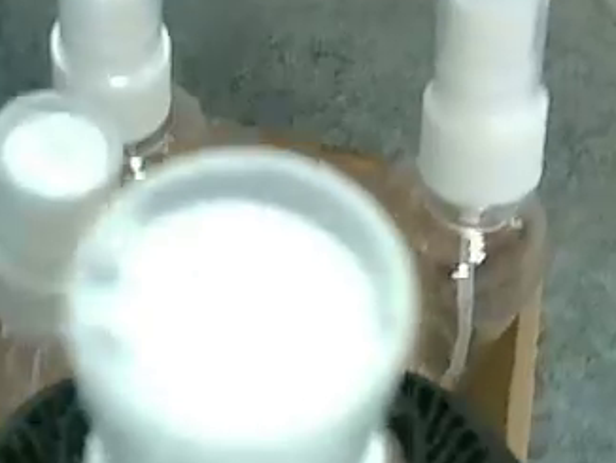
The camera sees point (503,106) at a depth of 14.4 cm.
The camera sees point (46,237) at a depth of 11.9 cm.
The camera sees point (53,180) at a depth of 11.3 cm.
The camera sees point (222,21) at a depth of 30.6 cm.
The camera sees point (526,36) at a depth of 13.9 cm.
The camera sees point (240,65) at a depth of 29.8 cm.
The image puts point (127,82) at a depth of 14.9 cm.
